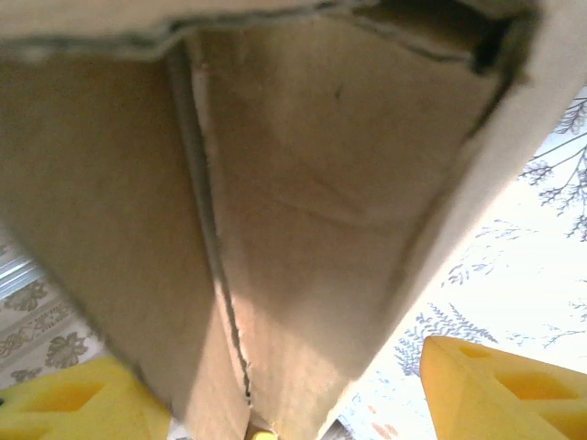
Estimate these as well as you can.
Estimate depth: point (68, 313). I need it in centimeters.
69.7 centimeters.
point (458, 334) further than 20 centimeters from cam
Yes.
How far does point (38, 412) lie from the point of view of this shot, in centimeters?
6.1 centimeters.
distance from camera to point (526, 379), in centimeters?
7.1 centimeters.
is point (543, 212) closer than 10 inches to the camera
Yes.
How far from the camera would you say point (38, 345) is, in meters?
0.661 meters.
